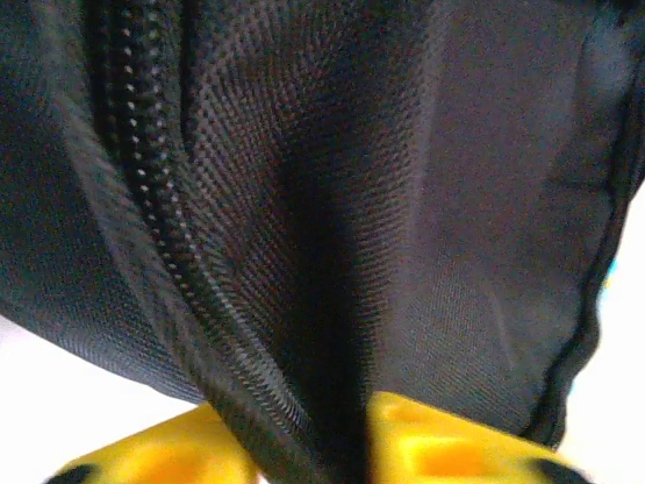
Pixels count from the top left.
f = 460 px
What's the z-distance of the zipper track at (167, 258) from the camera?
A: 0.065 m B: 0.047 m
A

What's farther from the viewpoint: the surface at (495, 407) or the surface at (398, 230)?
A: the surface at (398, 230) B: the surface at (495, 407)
B

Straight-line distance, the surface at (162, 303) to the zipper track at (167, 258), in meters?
0.006 m

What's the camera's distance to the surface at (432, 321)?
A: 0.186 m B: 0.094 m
A

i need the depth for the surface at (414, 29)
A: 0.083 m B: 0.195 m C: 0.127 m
A

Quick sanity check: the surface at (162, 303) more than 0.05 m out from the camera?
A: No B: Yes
B

